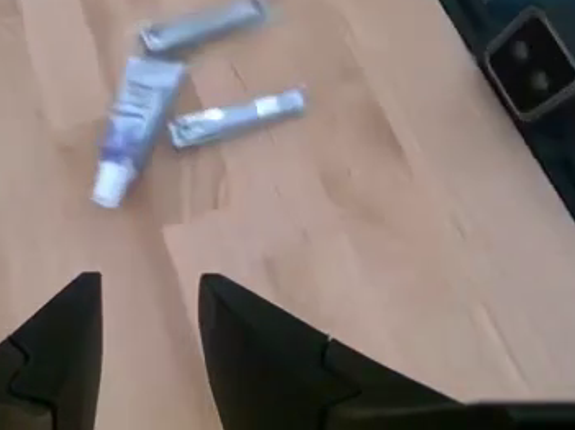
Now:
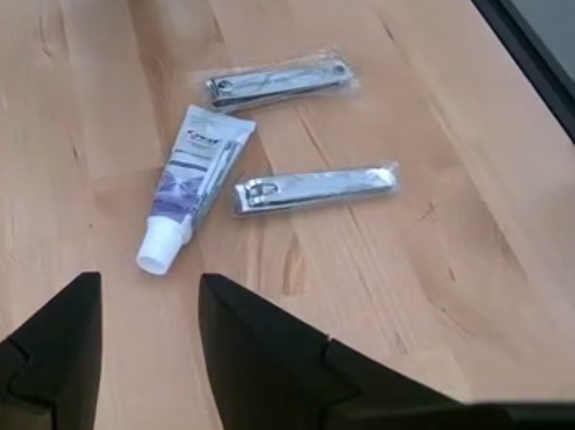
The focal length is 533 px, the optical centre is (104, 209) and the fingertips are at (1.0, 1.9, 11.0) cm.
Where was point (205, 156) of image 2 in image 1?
[142, 104]
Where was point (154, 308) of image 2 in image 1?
[109, 235]
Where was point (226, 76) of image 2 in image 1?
[160, 23]
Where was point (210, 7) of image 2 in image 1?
out of view
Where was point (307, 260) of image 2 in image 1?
[233, 178]
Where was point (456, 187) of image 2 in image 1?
[356, 98]
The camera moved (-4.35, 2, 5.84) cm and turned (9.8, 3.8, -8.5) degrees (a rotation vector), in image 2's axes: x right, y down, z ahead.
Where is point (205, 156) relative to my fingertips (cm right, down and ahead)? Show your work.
In image 1: (142, 104)
Lens distortion: small
Corrected for the turn = (142, 104) rotated by (-9.8, -3.8, 8.5) degrees = (114, 200)
Disparity in x = 114 - 205 = -91 px
Pixels from centre = 114 - 104 = 10 px
Depth = (focal length * move right - pixels from centre * move ahead) / disparity = (533 * (-4.35) - 10 * 5.84) / (-91) = (-2318.55 - 58.4) / (-91) = -2376.95 / (-91) = 26.1 cm
Right of the camera = (x - centre x) * depth / focal length = (205 - 104) * 26.1 / 533 = 4.9 cm
Down from the camera = (y - centre y) * depth / focal length = (156 - 209) * 26.1 / 533 = -2.6 cm
From the fingertips = (right, down, depth) - fingertips = (4.9, -2.6, 26.1) - (1.0, 1.9, 11.0) = (3.9, -4.5, 15.1) cm
Between the fingers? no
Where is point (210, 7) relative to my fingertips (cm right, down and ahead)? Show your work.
In image 1: out of view, so can't triangulate
Estimated depth ≈ 32.6 cm
Right of the camera = (x - centre x) * depth / focal length = (210 - 104) * 32.6 / 533 = 6.5 cm
Down from the camera = (y - centre y) * depth / focal length = (7 - 209) * 32.6 / 533 = -12.4 cm
From the fingertips = (right, down, depth) - fingertips = (6.5, -12.4, 32.6) - (1.0, 1.9, 11.0) = (5.5, -14.3, 21.6) cm
Between the fingers? no
